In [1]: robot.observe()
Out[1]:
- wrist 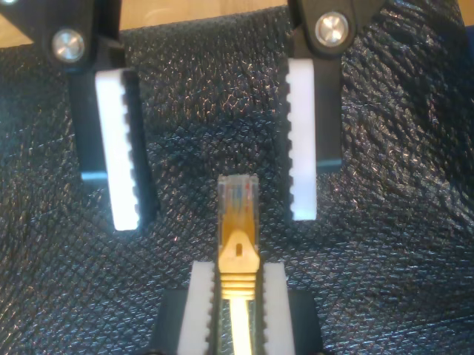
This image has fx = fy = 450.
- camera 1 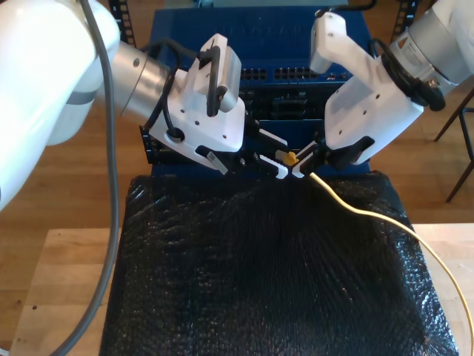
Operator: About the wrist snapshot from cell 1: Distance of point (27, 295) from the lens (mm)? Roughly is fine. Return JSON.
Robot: {"answer_mm": 423}
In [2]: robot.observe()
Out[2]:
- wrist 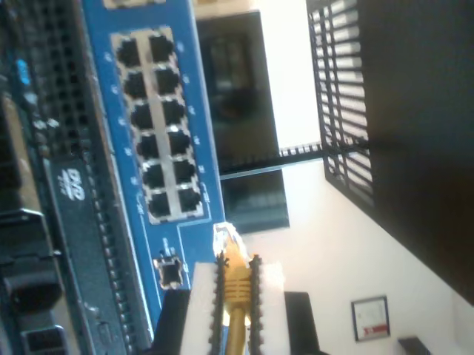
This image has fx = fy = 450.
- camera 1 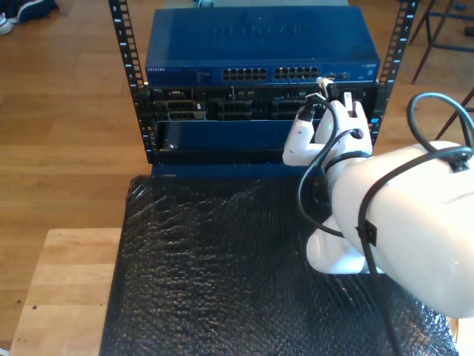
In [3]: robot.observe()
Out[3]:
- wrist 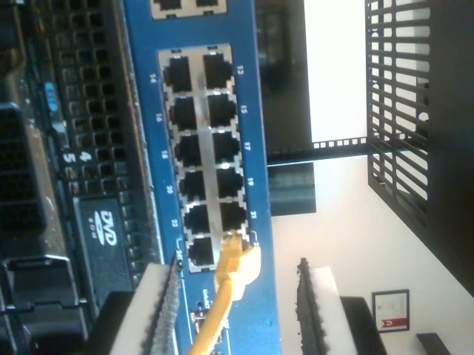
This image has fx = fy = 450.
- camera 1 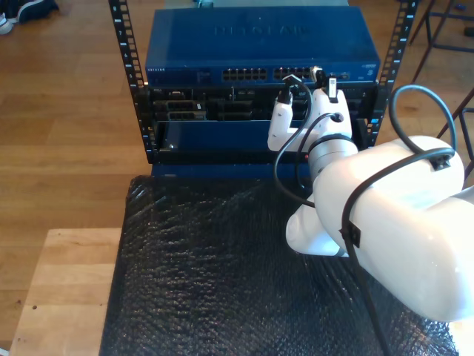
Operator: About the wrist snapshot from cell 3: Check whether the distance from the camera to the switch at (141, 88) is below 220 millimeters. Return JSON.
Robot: {"answer": true}
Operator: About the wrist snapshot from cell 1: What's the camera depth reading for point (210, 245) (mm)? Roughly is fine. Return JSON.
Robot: {"answer_mm": 420}
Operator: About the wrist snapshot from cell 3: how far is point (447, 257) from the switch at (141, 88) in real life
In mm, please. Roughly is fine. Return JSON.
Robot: {"answer_mm": 320}
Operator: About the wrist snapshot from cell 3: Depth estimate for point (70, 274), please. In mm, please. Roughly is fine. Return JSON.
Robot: {"answer_mm": 171}
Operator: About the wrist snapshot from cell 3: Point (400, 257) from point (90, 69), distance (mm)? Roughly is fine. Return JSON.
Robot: {"answer_mm": 3037}
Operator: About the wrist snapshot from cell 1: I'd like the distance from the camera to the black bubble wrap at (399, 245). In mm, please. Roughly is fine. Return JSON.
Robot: {"answer_mm": 410}
